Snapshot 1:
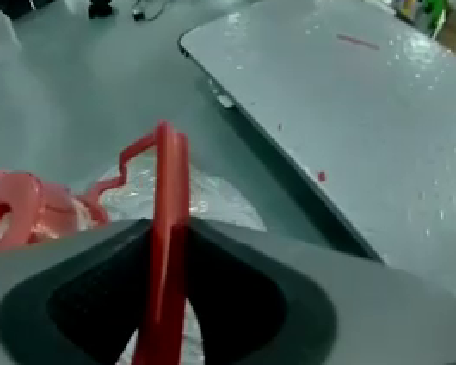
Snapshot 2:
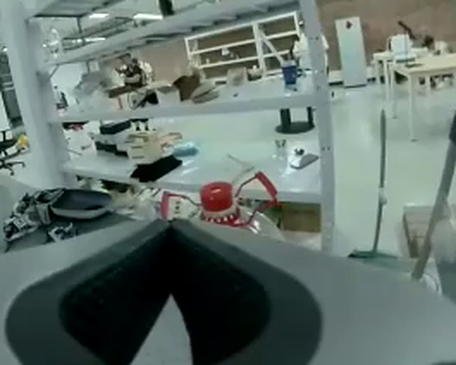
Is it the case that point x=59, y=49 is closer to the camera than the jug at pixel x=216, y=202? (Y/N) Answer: N
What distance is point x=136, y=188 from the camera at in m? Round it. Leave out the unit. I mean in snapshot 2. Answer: 2.20
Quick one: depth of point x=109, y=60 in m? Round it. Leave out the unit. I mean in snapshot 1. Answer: 0.92
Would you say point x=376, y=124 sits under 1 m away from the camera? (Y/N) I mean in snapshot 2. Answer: N
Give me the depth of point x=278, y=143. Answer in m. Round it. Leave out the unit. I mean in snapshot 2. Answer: 1.49
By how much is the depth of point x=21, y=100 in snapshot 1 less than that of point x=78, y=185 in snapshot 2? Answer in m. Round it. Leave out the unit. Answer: 1.28
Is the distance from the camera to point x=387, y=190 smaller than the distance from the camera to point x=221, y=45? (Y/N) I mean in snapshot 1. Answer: Y
